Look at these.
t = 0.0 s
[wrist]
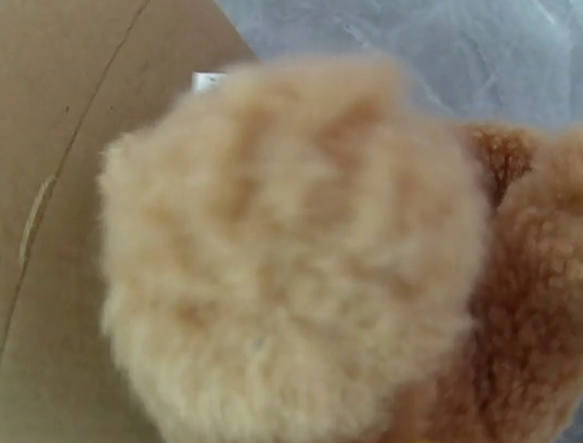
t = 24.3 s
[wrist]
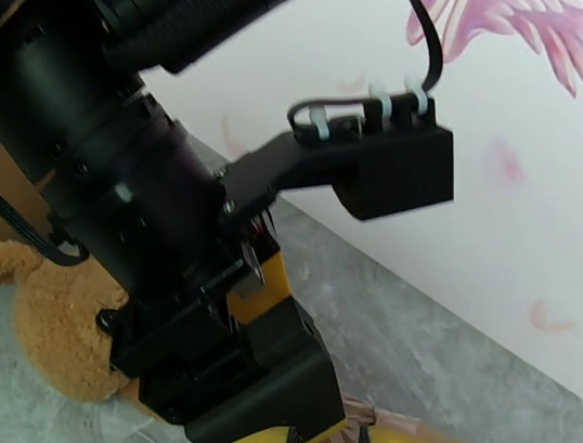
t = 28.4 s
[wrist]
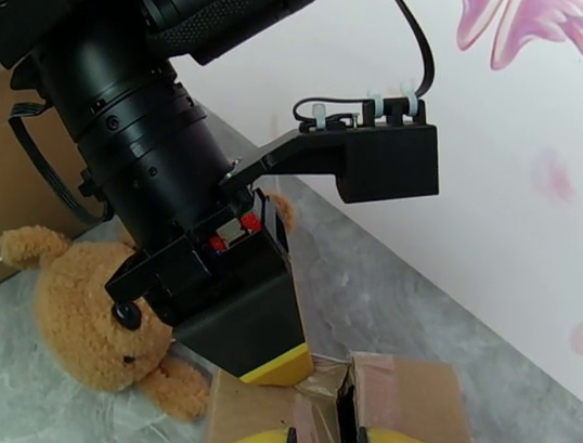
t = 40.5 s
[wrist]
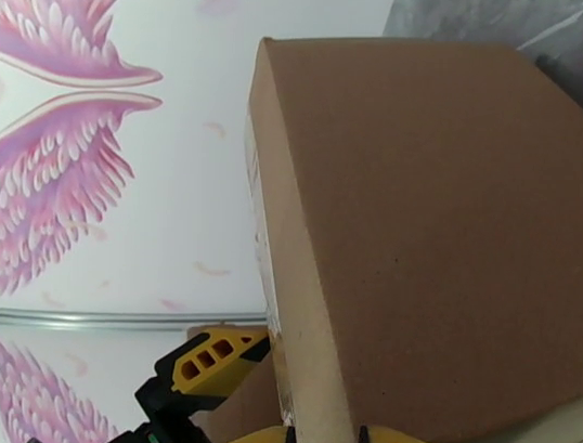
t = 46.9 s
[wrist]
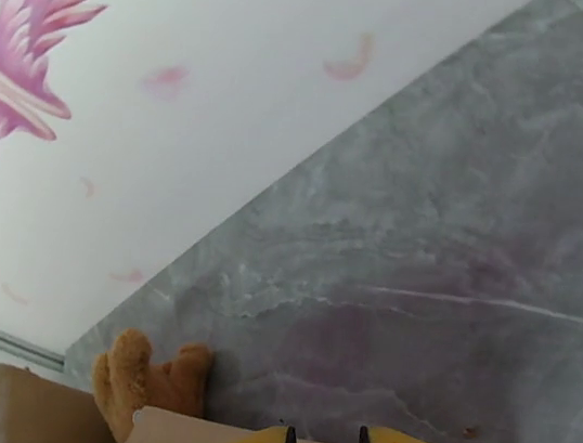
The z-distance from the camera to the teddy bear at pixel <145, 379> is 454mm.
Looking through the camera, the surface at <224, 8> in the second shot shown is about 117mm away.
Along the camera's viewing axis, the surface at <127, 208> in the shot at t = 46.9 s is 608mm out.
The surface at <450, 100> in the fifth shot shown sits 454mm from the camera.
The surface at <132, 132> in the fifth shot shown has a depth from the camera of 519mm.
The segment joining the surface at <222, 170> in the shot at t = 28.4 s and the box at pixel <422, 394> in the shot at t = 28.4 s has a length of 149mm.
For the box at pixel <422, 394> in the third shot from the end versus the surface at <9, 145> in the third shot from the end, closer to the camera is the box at pixel <422, 394> in the third shot from the end.
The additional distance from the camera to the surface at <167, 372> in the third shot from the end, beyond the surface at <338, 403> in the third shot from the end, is 125mm.
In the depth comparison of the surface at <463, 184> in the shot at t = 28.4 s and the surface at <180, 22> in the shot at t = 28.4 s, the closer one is the surface at <180, 22> in the shot at t = 28.4 s.
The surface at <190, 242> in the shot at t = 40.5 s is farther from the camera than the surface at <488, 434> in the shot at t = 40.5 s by 713mm.
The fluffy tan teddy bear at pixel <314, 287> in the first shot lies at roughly 67mm from the camera.
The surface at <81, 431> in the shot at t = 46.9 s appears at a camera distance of 504mm.
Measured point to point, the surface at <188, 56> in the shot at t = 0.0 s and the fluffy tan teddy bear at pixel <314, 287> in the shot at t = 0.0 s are 103mm apart.
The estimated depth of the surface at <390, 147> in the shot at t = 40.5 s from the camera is 167mm.
